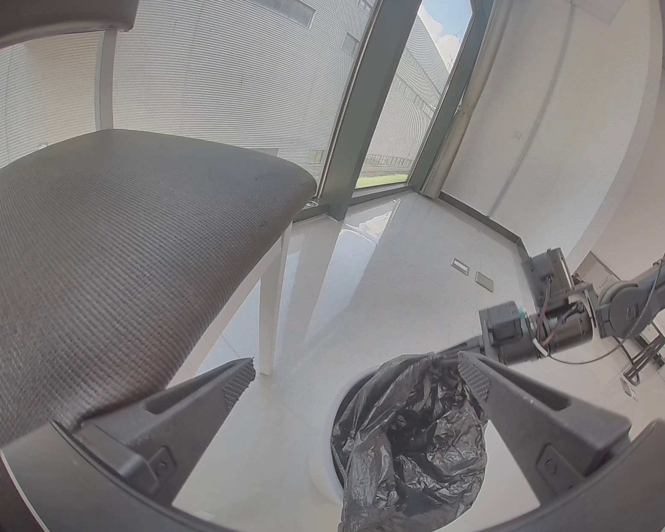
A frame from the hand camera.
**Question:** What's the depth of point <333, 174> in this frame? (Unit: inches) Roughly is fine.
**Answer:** 40in.

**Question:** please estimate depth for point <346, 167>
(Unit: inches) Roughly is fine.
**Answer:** 38in.

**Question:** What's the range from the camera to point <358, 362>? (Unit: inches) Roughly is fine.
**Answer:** 22in.

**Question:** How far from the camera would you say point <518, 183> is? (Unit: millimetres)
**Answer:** 1703mm.

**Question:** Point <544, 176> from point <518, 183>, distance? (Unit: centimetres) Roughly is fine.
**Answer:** 29cm.

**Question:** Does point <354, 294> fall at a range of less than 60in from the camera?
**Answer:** Yes.

